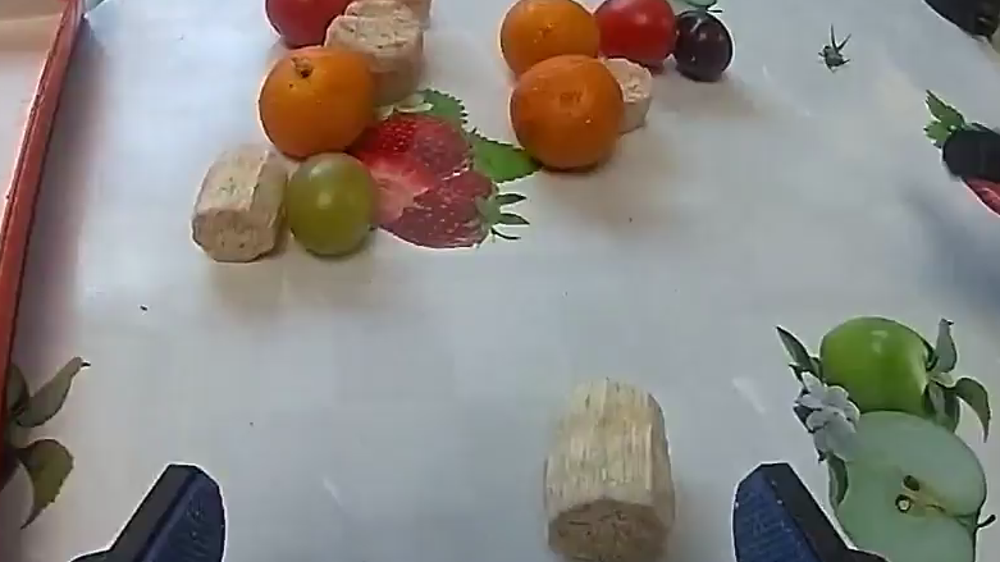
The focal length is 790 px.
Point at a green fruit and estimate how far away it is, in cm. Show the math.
Position in the image: (327, 190)
Endpoints: (330, 154), (330, 255)
Size in the image = 255 - 154 = 101 px
Real size: about 2.8 cm
Distance from the camera = focal length * real size / size in the image = 790 * 2.8 / 101 = 21.9 cm
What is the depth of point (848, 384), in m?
0.21
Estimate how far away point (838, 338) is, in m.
0.23
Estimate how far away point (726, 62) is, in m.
0.30
